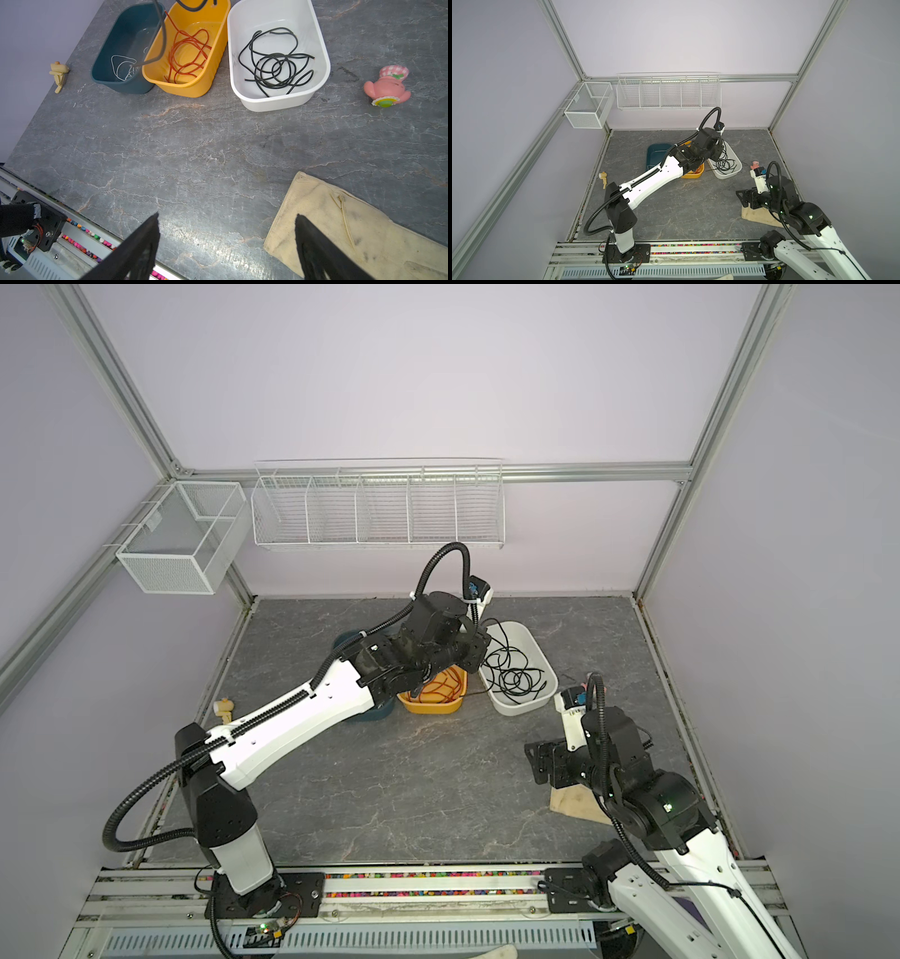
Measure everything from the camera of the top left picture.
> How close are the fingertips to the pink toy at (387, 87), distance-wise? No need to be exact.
Looks like 32 cm.
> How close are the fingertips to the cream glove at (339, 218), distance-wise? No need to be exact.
Looks like 23 cm.
